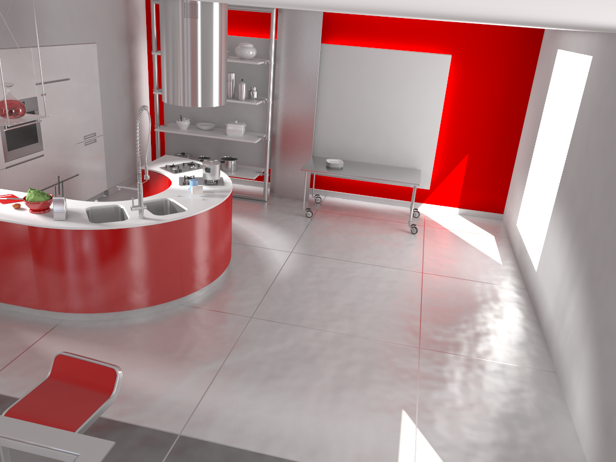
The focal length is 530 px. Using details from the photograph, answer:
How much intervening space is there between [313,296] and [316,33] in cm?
369

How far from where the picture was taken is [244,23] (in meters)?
7.52

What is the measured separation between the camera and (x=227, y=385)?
12.9 feet

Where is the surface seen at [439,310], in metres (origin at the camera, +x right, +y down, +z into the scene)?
(1.28, 0.77, 5.18)

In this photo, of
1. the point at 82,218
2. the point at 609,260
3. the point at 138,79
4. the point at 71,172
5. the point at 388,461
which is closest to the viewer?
the point at 388,461

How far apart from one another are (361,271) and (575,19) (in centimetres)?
481

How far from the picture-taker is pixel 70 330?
4.42 m

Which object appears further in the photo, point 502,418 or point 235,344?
point 235,344

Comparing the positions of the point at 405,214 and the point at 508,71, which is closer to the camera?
the point at 508,71

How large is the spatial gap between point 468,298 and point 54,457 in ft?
14.2

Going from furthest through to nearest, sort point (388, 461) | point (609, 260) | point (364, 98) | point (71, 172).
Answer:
point (364, 98), point (71, 172), point (609, 260), point (388, 461)

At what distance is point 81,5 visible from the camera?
6.33 metres

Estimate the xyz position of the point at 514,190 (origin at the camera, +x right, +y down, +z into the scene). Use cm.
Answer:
(277, -54, 715)

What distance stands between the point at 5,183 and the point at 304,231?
133 inches

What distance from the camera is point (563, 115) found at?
6.15m

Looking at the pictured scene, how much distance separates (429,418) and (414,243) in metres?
3.19

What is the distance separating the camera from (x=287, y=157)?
25.3 feet

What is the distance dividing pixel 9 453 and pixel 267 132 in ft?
19.1

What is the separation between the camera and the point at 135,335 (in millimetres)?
4418

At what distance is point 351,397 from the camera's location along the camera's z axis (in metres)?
3.90

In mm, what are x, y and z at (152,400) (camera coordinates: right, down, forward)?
(-1084, 1181, 3720)

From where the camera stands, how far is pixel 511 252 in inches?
262

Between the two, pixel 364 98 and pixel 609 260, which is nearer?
pixel 609 260
